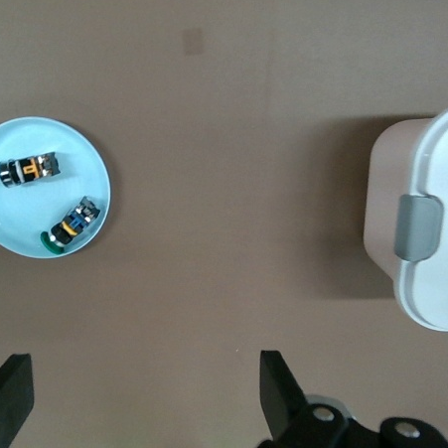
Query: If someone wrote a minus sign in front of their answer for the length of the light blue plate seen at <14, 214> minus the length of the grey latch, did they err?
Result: Yes
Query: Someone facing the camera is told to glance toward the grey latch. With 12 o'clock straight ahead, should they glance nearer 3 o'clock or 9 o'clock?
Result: 9 o'clock
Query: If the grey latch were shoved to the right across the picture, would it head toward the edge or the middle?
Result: The edge
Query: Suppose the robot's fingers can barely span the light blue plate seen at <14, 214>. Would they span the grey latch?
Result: Yes
